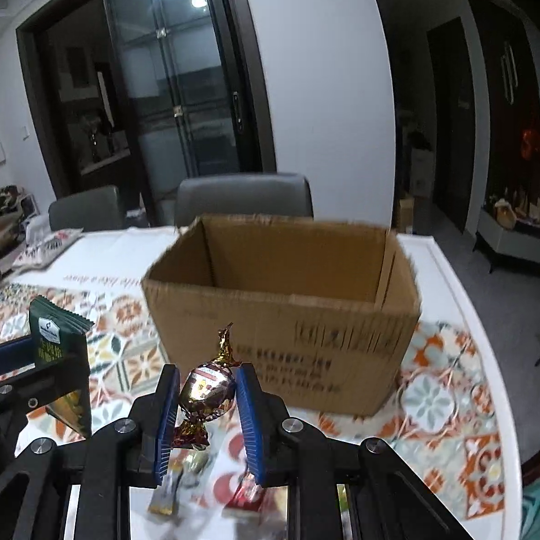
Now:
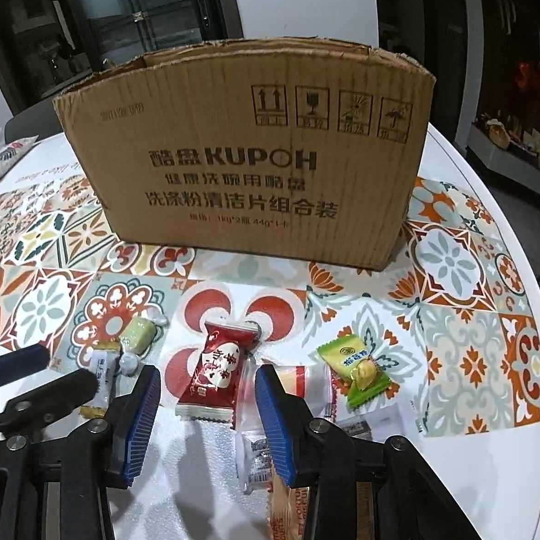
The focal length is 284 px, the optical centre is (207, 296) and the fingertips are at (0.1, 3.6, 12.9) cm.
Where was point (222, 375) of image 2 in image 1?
[254, 494]
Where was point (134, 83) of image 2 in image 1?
[214, 301]
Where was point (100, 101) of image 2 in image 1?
[184, 302]
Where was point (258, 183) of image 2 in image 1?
[290, 372]
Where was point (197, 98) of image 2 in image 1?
[258, 322]
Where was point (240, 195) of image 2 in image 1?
[276, 376]
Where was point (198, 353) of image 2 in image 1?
[237, 477]
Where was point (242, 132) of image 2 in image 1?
[284, 344]
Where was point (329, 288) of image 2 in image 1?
[331, 432]
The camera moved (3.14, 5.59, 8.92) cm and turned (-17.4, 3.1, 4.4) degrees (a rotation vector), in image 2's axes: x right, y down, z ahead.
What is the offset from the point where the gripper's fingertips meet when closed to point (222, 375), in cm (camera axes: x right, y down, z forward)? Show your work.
In image 1: (254, 494)
Lens distortion: too large to triangulate
Depth by eye ≈ 15.3 cm
Right of the camera = (x - centre x) · depth / focal length = (222 - 207) · 15.3 / 284 = 0.8 cm
Down from the camera = (y - centre y) · depth / focal length = (375 - 296) · 15.3 / 284 = 4.3 cm
From the fingertips = (right, down, depth) - fingertips = (0.8, 4.3, 15.3) - (0.1, 3.6, 12.9) = (0.7, 0.7, 2.4) cm
Between the fingers? no
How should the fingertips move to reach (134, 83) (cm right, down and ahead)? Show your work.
In image 1: (214, 301)
Lens distortion: too large to triangulate
Depth by eye ≈ 11.9 cm
Right of the camera ≈ -4.0 cm
Down from the camera ≈ -11.7 cm
From the fingertips = (right, down, depth) - fingertips = (-4.0, -11.7, 11.9) - (0.1, 3.6, 12.9) = (-4.1, -15.3, -1.0) cm
Between the fingers? no
